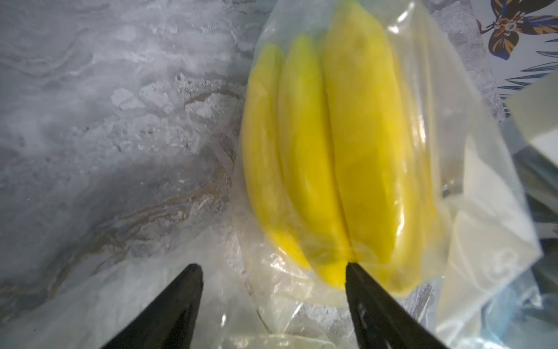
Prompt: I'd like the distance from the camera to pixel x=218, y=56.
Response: 14.4 cm.

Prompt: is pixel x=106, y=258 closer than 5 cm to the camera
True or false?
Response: False.

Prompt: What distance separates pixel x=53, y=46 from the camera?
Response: 10.5 cm.

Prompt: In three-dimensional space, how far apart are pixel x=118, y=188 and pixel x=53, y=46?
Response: 7.9 cm.

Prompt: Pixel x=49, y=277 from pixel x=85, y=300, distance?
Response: 2.0 cm.

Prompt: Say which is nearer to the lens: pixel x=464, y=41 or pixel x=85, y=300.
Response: Pixel x=85, y=300.

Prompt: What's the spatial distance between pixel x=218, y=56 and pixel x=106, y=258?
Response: 13.9 cm.

